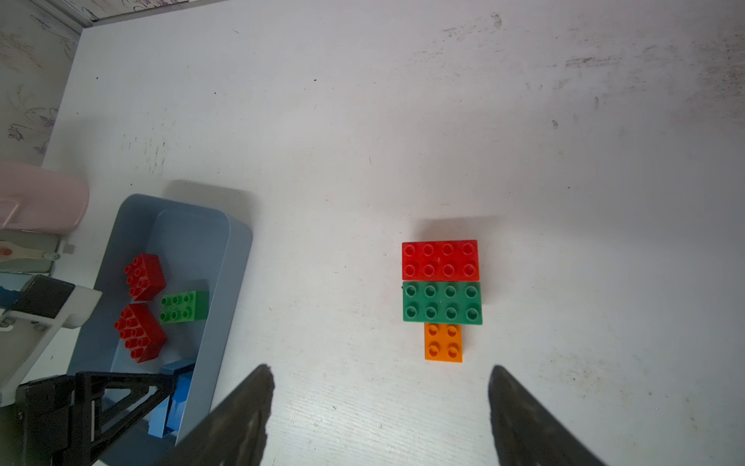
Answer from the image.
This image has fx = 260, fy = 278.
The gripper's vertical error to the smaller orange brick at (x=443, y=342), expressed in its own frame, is 94 millimeters down.
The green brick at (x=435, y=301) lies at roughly 217 millimeters from the camera.
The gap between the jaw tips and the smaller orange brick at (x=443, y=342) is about 151 millimeters.
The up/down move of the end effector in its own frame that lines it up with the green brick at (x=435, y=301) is 58 millimeters down.
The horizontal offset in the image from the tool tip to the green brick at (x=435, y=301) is 50 millimeters right.
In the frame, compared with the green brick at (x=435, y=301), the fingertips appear lower.
